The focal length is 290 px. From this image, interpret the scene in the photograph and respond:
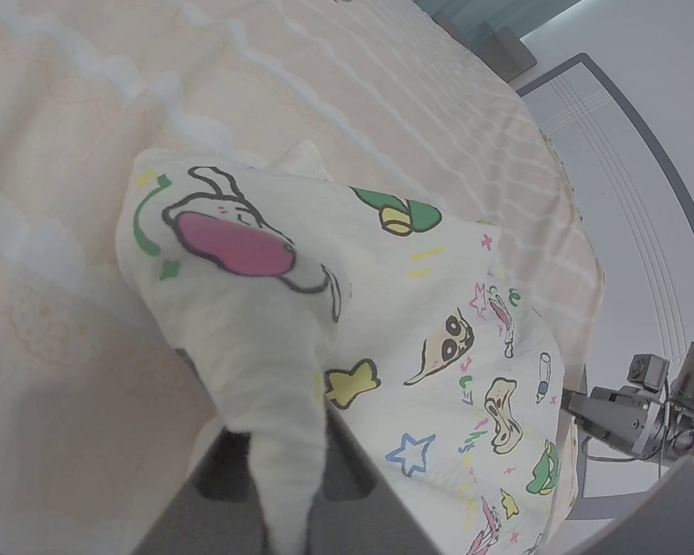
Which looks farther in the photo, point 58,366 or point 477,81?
point 477,81

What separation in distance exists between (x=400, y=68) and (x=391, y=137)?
0.559ft

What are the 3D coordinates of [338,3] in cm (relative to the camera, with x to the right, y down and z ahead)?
(0.6, -32.7, 26.3)

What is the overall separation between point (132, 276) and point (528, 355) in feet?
1.007

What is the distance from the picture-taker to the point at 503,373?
228 mm

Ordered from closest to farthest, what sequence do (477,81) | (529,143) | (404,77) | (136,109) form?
(136,109)
(404,77)
(529,143)
(477,81)

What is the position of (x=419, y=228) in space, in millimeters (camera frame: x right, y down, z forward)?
(37, -24, 148)

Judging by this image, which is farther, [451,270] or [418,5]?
[418,5]

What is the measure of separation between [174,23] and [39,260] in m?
0.140

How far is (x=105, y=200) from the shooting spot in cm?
6.9

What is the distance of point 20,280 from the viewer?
0.049 m

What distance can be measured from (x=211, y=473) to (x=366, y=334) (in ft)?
0.282

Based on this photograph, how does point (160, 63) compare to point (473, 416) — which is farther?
point (473, 416)

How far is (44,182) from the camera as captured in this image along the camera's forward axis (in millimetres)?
56

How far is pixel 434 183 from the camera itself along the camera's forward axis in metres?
0.256

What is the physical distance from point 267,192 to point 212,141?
1.36 inches

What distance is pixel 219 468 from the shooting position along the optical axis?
0.074 meters

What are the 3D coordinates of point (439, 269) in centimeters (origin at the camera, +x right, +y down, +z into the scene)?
(4.9, -0.4, 15.6)

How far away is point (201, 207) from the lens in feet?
0.306

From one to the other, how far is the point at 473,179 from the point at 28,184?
0.406m

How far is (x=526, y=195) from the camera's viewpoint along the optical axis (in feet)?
1.606

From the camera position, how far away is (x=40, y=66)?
2.07 inches

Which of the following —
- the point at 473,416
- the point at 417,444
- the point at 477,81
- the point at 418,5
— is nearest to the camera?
the point at 417,444
